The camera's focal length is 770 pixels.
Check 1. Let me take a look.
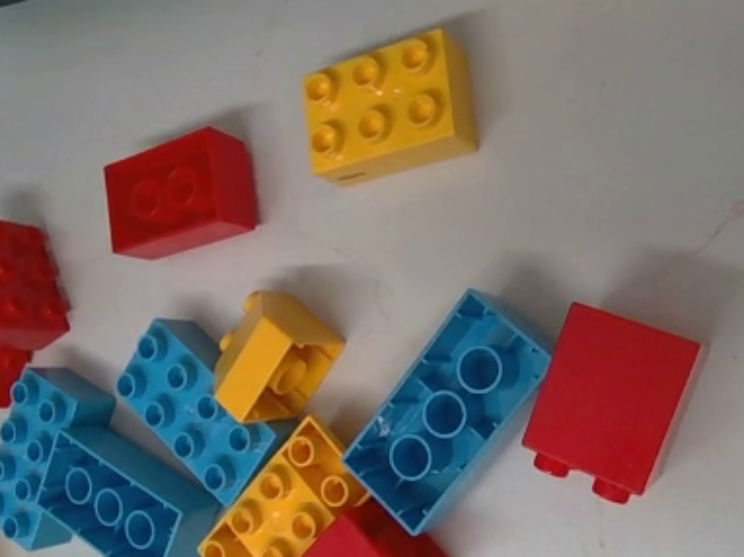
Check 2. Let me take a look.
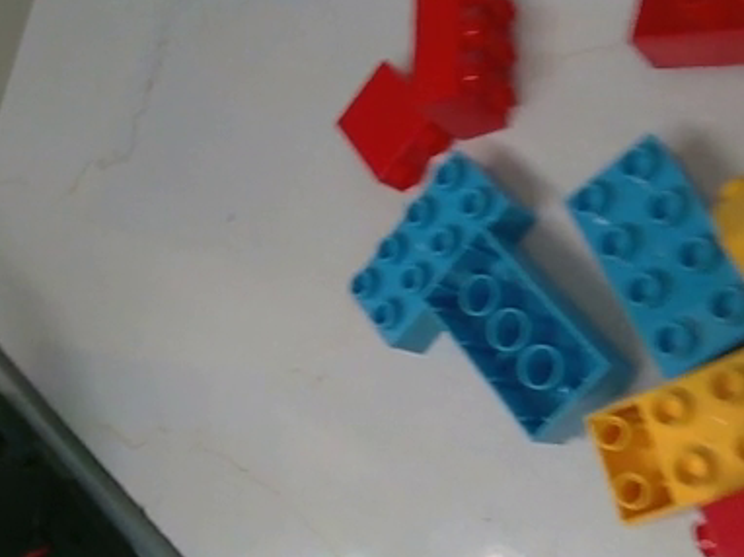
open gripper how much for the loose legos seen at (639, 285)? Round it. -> Approx. 0.03 m.
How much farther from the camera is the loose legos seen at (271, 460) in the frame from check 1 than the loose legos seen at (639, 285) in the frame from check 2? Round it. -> 0.03 m.
